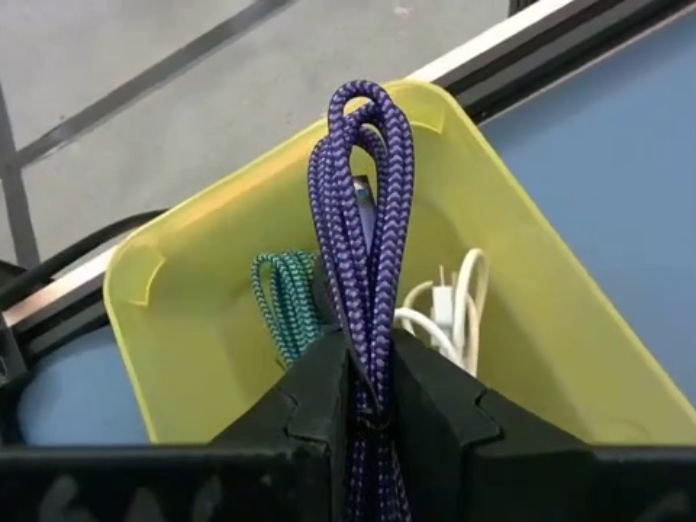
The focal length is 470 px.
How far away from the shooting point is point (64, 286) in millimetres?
221

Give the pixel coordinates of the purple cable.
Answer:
(363, 218)

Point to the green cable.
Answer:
[284,296]

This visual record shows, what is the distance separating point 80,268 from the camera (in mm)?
225

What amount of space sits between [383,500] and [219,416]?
0.335ft

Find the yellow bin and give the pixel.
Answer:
(538, 303)

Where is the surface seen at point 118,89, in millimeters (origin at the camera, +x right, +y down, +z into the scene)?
(-707, -528, 1403)

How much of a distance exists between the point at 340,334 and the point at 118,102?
1.541m

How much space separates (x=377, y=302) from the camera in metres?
0.108

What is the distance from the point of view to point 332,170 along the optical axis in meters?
0.124

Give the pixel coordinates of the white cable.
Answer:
(445, 313)

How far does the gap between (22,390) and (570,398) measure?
0.797ft

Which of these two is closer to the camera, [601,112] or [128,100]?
[601,112]

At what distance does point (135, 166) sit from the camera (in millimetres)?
1287

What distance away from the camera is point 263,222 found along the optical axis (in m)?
0.188

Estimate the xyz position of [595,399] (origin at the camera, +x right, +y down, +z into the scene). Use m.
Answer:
(0.090, 0.051, 0.174)

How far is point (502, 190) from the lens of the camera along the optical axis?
152mm

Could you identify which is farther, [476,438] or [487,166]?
[487,166]

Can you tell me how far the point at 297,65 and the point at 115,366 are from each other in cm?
122.3

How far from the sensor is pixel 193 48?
4.577 ft
